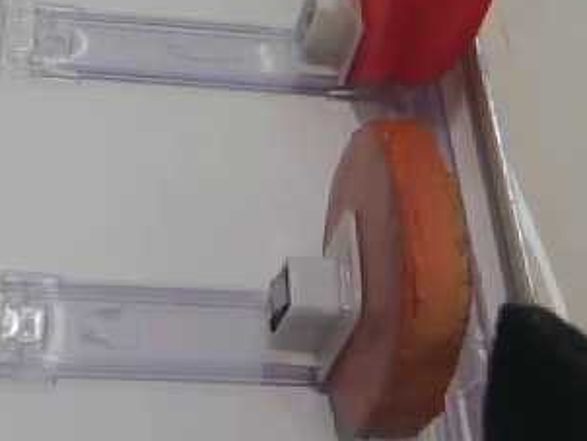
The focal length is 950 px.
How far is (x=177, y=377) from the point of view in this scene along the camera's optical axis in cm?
32.2

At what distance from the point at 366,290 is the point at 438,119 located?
0.138 meters

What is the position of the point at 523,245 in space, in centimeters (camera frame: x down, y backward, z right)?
(0.9, -37.5, 8.6)

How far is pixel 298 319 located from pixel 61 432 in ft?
0.273

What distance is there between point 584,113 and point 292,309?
0.184 metres

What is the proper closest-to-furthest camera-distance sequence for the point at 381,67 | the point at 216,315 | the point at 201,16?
the point at 216,315
the point at 381,67
the point at 201,16

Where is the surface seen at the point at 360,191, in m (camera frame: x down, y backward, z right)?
(-0.009, -0.296, 0.020)

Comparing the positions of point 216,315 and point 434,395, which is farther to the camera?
point 216,315

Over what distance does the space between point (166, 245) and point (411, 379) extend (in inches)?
4.61

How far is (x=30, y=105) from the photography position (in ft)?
1.187

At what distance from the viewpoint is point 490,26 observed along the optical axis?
0.434m

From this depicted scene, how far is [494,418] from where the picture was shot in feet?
0.393

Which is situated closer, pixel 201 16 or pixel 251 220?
pixel 251 220

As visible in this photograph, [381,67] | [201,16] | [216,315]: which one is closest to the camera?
[216,315]

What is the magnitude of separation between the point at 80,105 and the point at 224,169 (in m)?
0.062

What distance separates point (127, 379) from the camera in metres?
0.318

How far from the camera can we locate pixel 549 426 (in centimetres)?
10.4

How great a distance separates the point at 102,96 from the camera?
0.371 meters

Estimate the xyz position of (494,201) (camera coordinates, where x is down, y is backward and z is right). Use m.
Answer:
(-0.008, -0.387, 0.079)

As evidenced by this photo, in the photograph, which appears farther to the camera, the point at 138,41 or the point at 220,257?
the point at 138,41

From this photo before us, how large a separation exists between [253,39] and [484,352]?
0.517ft

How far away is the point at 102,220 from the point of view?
344 millimetres

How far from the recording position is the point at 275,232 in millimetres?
357
